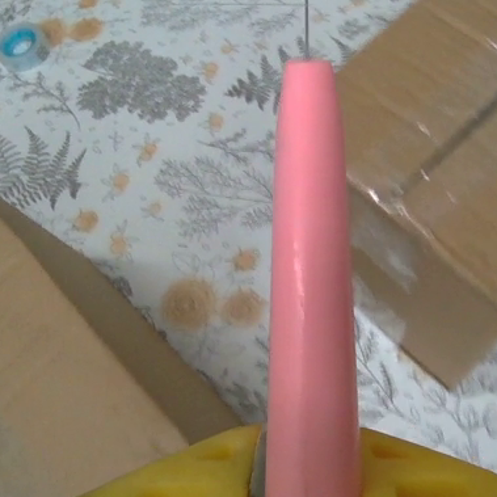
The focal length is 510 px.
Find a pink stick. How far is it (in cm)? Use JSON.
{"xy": [312, 479], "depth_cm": 6.4}
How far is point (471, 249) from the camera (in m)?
0.201
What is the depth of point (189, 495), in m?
0.072
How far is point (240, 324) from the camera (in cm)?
37.3
